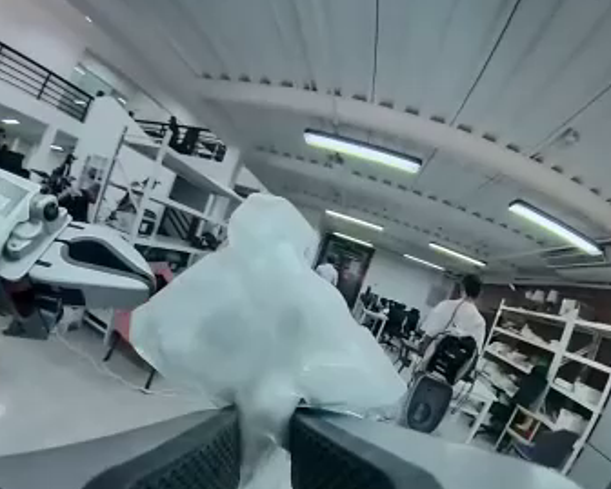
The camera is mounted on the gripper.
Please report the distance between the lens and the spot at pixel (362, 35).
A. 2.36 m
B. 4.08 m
A
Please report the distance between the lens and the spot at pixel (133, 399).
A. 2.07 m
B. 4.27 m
A
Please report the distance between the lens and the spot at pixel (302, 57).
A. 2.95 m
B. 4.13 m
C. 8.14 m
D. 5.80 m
A
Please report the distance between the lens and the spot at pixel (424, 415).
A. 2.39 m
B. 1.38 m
A
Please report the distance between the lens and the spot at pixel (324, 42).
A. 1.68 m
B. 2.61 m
B
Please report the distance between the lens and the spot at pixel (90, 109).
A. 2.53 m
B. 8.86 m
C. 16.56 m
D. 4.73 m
B
